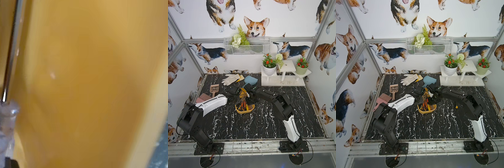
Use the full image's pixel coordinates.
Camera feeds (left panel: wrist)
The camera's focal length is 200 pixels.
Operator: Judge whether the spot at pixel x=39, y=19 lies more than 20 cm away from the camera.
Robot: No.
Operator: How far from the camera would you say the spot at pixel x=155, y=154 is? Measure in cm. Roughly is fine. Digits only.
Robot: 13
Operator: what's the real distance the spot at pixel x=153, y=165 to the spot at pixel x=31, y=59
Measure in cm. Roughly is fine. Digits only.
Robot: 8
